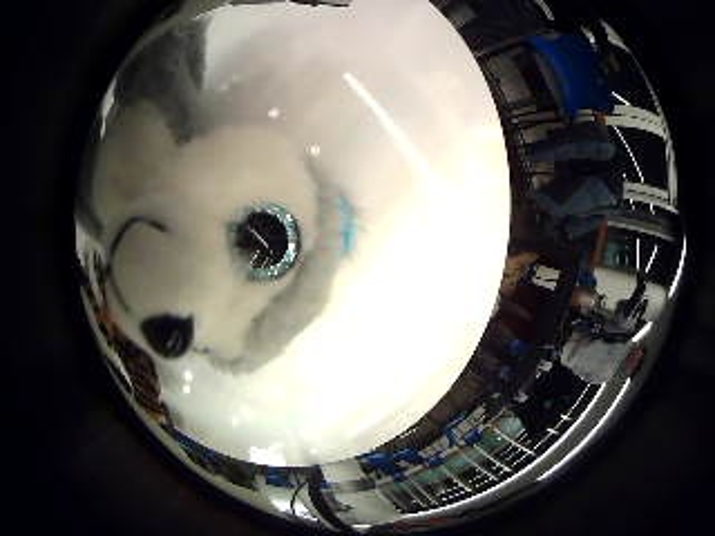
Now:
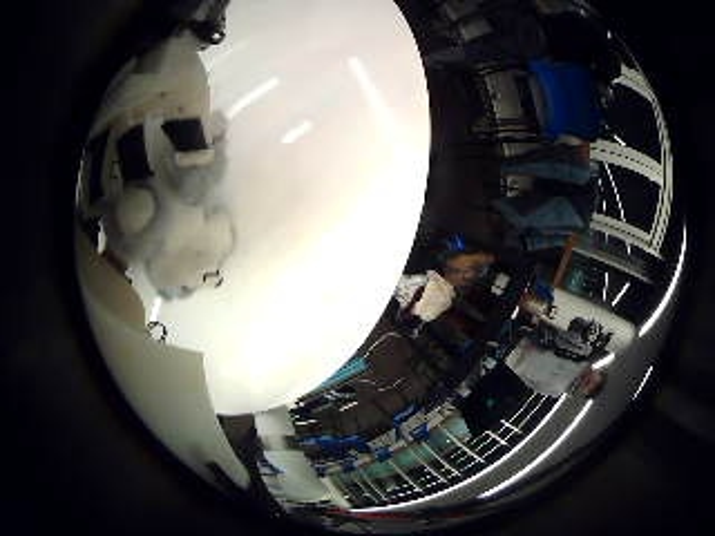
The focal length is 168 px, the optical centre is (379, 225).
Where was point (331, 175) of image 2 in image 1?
[417, 256]
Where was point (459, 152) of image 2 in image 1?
hidden
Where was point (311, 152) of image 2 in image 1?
[382, 231]
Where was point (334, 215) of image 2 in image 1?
[423, 307]
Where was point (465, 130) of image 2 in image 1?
hidden
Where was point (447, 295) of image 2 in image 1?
[495, 301]
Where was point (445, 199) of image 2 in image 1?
hidden
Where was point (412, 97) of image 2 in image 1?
[485, 107]
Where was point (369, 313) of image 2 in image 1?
[453, 376]
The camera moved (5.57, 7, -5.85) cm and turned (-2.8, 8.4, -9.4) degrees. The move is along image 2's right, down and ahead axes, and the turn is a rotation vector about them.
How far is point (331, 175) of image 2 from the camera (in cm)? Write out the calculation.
Match in image 1: (417, 256)
Lens distortion: small
With the camera's turn undone = (417, 256) rotated by (2.8, -8.4, 9.4) degrees = (387, 251)
Shift in y = 251 - 175 = 76 px
Pixels from centre = 251 - 225 = 26 px
Depth = (focal length * move down - pixels from centre * move ahead) / shift = (168 * 7 - 26 * (-5.85)) / 76 = (1176 - (-152.1)) / 76 = 1328.1 / 76 = 17.5 cm
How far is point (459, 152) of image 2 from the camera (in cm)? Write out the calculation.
Match in image 1: hidden, so can't triangulate
Depth by eye ~ 134.1 cm
